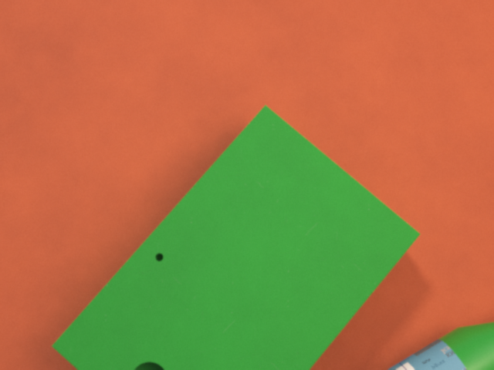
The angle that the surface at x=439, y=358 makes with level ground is 47°.
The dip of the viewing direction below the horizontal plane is 80°.
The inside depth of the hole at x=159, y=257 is 8 mm.
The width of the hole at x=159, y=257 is 5 mm.
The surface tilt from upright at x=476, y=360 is 74°.
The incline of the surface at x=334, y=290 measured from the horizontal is 0°.
